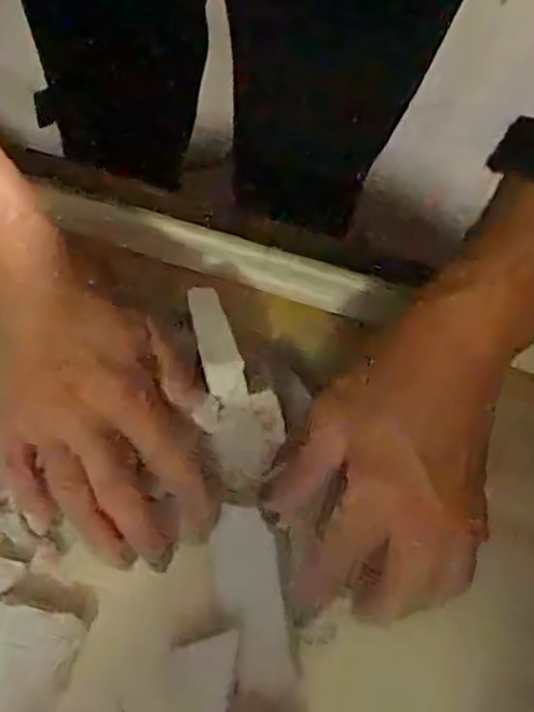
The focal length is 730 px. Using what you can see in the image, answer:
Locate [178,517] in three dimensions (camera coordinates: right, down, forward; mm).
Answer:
(-44, 78, 354)

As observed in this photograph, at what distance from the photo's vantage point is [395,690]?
16.13 inches

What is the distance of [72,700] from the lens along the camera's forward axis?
13.42 inches

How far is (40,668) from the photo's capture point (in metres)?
0.343

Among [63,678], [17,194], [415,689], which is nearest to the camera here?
[17,194]

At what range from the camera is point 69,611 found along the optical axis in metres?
0.352

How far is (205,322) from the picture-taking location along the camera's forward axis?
14.82 inches

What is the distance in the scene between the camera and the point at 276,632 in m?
0.356

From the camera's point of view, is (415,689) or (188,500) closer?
(188,500)

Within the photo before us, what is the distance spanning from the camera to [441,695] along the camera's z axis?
39.4 centimetres

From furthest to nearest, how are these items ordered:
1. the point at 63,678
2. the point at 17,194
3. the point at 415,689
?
the point at 415,689, the point at 63,678, the point at 17,194

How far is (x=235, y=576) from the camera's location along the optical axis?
35.7 cm

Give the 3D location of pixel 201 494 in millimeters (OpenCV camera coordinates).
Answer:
(-33, 68, 357)

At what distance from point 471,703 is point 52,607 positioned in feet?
0.703

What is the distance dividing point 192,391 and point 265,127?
0.325 m

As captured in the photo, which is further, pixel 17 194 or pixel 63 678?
pixel 63 678

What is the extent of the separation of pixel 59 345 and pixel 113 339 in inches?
1.05

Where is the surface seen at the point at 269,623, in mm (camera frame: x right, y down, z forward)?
(0, 127, 355)

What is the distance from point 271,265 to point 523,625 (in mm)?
226

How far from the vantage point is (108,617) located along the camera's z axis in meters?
0.353

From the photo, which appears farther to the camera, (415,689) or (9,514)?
(415,689)

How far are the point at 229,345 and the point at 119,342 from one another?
0.212 ft

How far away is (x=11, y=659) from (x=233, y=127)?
0.438m
